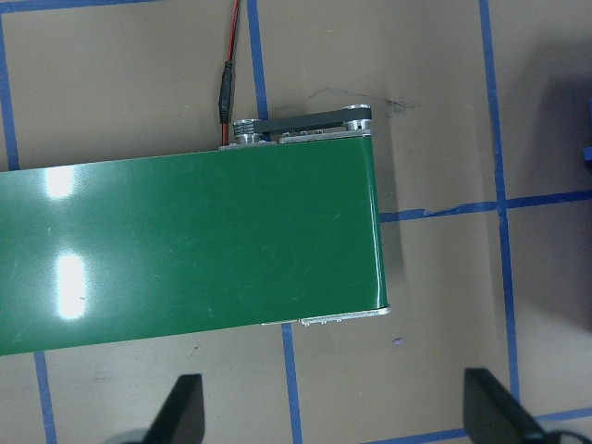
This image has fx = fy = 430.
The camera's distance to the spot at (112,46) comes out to 408 mm.
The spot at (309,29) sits 421 mm from the camera.
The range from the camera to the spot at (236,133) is 383 mm.
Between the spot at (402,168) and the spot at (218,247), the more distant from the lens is the spot at (402,168).
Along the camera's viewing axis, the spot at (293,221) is 361 mm out.
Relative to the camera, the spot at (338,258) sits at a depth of 365 mm.
